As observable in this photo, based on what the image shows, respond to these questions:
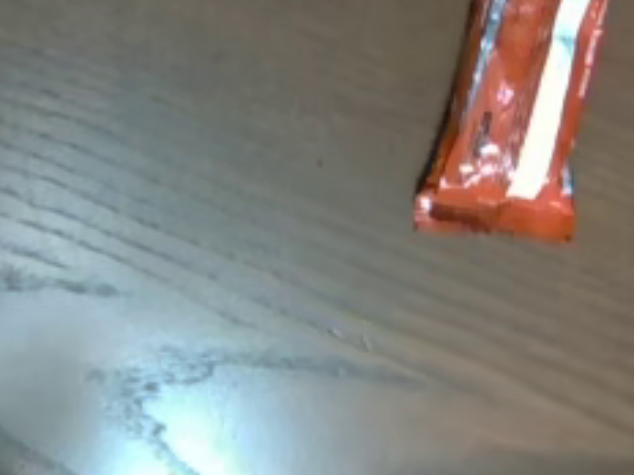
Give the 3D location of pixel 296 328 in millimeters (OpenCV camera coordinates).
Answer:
(-7, 30, 303)

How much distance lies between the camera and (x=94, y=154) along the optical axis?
281 millimetres

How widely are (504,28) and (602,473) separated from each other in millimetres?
168

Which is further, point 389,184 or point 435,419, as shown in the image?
point 435,419

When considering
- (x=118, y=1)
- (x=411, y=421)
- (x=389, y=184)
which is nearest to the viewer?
(x=118, y=1)

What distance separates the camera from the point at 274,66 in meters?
0.28

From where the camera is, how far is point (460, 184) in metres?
0.28

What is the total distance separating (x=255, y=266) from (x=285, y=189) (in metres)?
0.03

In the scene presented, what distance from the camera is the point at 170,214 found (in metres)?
0.29

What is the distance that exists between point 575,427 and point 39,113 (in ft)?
0.70

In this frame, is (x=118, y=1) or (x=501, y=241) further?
(x=501, y=241)

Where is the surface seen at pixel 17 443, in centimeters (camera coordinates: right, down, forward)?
(-10.2, 6.9, 30.7)

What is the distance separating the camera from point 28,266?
29.0 centimetres

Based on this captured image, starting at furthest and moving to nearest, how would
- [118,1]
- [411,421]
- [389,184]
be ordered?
[411,421] → [389,184] → [118,1]

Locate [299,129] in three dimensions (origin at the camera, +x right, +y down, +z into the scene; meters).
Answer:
(-0.006, -0.035, 0.284)

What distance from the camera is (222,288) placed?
0.30 meters

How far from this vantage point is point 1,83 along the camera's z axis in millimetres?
272

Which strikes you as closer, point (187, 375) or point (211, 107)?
point (211, 107)

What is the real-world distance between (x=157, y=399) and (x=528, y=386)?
128 mm

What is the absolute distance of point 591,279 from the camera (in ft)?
1.01

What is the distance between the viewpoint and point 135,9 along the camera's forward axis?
26.9 centimetres

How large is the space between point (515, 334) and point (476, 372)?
1.9 centimetres

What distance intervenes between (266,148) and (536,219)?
8.8cm
